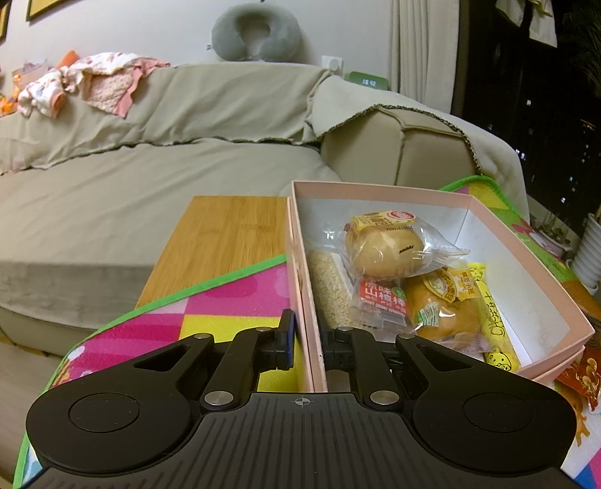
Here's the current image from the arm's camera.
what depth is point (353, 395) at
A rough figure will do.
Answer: 6 cm.
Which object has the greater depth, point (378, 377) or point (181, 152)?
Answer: Farther: point (181, 152)
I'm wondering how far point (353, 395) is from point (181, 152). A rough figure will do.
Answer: ~78 cm
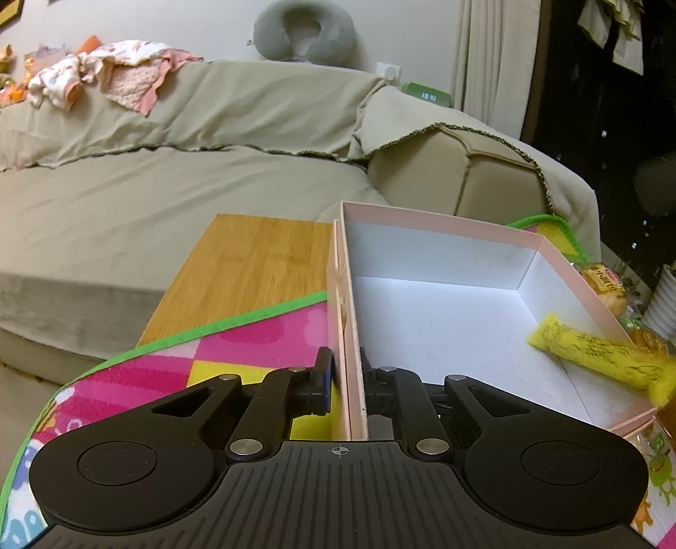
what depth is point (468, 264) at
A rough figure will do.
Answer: 25 cm.
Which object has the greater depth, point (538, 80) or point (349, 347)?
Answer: Farther: point (538, 80)
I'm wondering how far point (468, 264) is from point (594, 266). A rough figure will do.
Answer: ~18 cm
